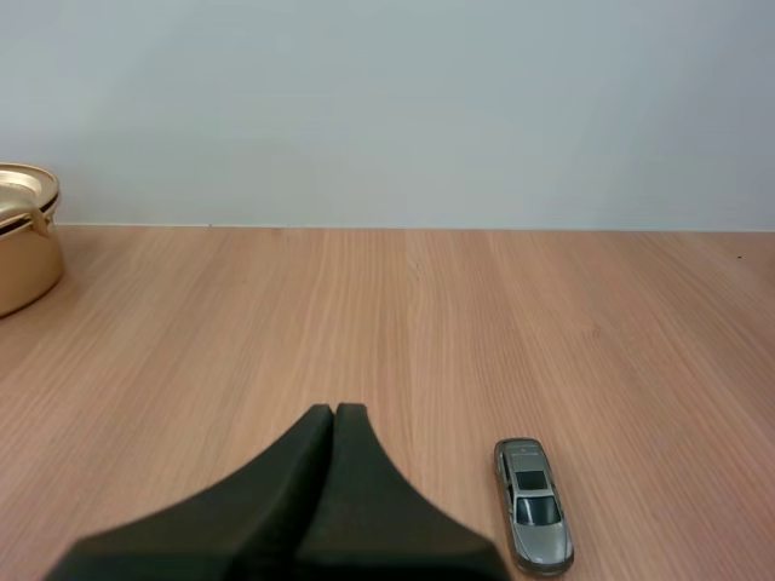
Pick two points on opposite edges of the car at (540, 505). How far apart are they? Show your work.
Real span ≈ 2.6 cm
Endpoints: (505, 513), (560, 501)
Apparent span = √((560 - 505)² + (513 - 501)²) = 56 px
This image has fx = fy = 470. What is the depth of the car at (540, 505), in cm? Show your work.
Distance = focal length × real span / apparent span = 470 × 2.6 / 56 = 21.8 cm
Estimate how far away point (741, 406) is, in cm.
29.0
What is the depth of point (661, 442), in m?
0.267
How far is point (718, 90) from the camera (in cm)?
41.0
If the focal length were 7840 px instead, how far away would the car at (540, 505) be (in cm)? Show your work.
Distance = focal length × real span / apparent span = 7840 × 2.6 / 56 = 364.0 cm
